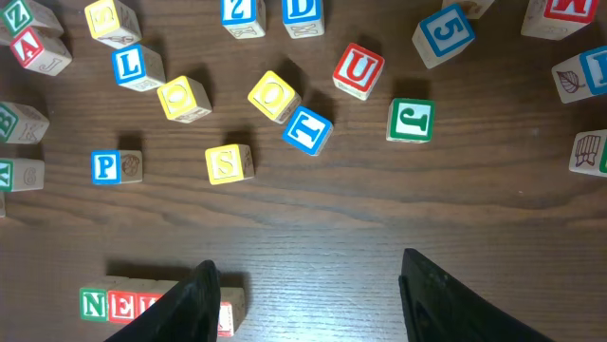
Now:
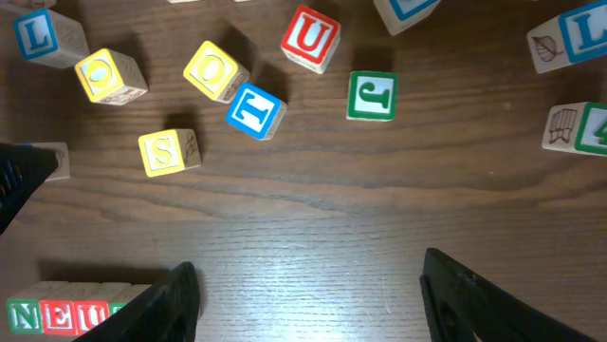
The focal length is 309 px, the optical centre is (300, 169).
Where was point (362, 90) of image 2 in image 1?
[403, 115]
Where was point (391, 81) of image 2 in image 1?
[428, 107]
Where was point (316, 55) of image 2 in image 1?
[363, 84]
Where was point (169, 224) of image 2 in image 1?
[222, 229]
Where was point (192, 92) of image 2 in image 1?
[250, 113]
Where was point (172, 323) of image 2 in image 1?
on the gripper
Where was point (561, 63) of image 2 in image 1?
[583, 94]
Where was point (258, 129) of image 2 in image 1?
[310, 146]
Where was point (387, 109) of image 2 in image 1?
[425, 132]
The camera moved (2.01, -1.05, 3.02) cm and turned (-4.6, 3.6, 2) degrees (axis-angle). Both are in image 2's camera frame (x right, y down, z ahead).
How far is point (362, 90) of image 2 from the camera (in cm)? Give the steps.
Match in image 1: (403, 115)
Lens distortion: small
With the camera's turn undone = (403, 115) rotated by (4.6, -3.6, -2) degrees = (381, 87)
Disparity in x = 381 − 362 = 19 px
Pixels from centre = 381 − 300 = 81 px
Depth = (focal length × move right − pixels from centre × move ahead) / disparity = (309 × 2.01 − 81 × 3.02) / 19 = (621.09 − 244.62) / 19 = 376.47 / 19 = 19.8 cm
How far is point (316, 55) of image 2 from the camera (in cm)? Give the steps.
Match in image 1: (363, 84)
Lens distortion: small
With the camera's turn undone = (363, 84) rotated by (4.6, -3.6, -2) degrees = (341, 56)
Disparity in x = 341 − 316 = 25 px
Pixels from centre = 341 − 300 = 41 px
Depth = (focal length × move right − pixels from centre × move ahead) / disparity = (309 × 2.01 − 41 × 3.02) / 25 = (621.09 − 123.82) / 25 = 497.27 / 25 = 19.9 cm
